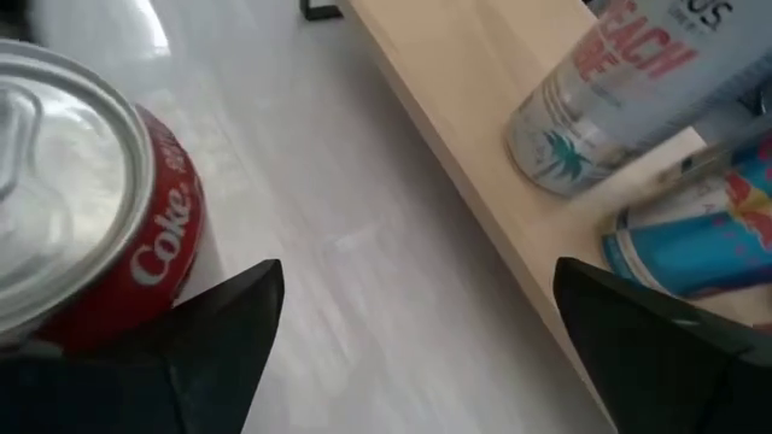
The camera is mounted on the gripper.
Operator: Would you say the pale peach-labelled can at pixel (616,89) is less than 8.9 inches from the gripper's fingertips? True or false?
Robot: true
Operator: From the jaws, how far left or right is the blue can at pixel (694,235) (inches)? Tell me briefly.
Robot: Estimate: 4.5 inches to the right.
Operator: I need the approach-axis distance from the fingertips to the blue can at pixel (694,235). I need it in inches. Tell me briefly.
Robot: Looks like 1.9 inches.
